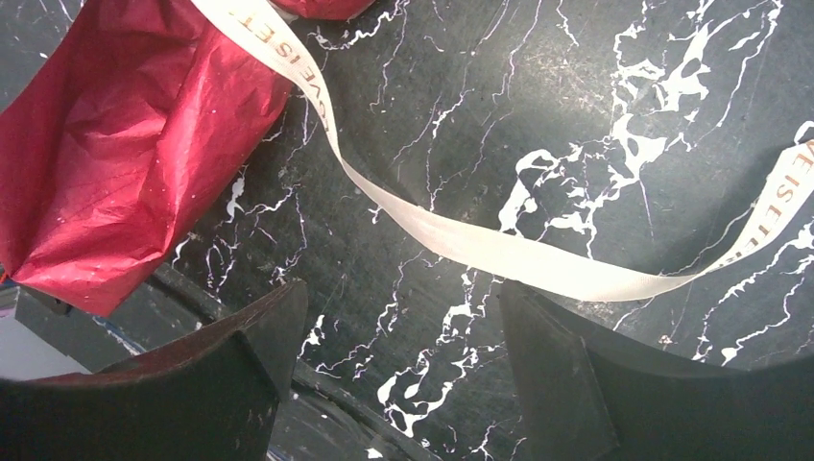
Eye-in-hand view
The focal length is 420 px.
Operator: Turn this picture through a half turn: is the red paper at pixel 136,122 then on the left or right of it?
Robot: Right.
Operator: If someone looks at this photo as it is, which side, right or left, should they search for the red paper at pixel 136,122?
Robot: Left.
